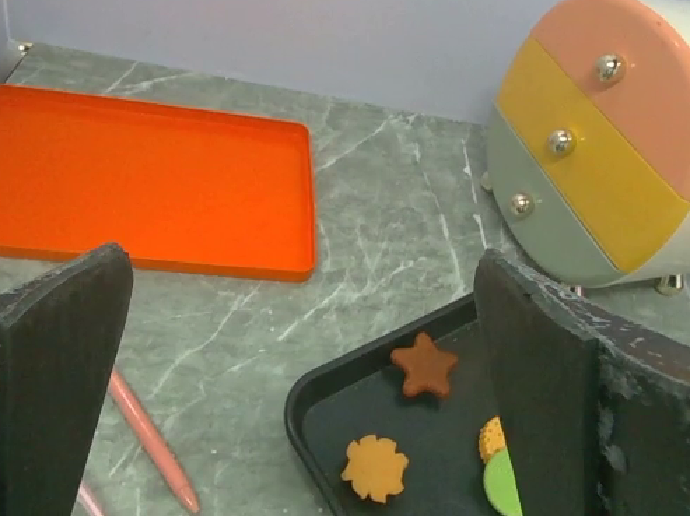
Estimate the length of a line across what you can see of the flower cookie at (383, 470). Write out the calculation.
Physical size ~ 3.8 cm
Edge pixels: (347, 462), (403, 475)
Apparent size = sqrt((403 - 347)**2 + (475 - 462)**2) = 57 px
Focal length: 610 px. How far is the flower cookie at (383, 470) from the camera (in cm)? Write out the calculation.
Depth = focal length * physical size / apparent size = 610 * 3.8 / 57 = 40.7 cm
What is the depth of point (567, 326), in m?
0.093
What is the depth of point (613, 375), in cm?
7.7
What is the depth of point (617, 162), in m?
0.460
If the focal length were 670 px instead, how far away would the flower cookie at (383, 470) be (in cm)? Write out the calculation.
Depth = focal length * physical size / apparent size = 670 * 3.8 / 57 = 44.7 cm
